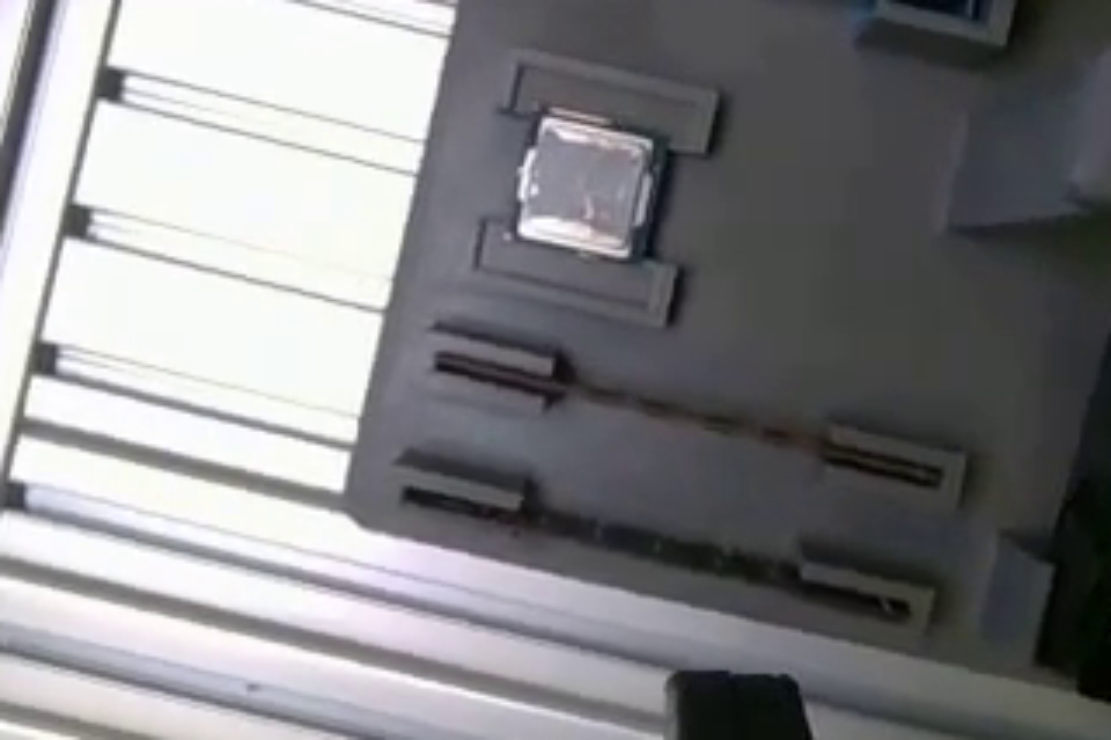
[request] Does the square processor stretch wider than 5cm? Return JSON.
[reply] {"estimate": false}
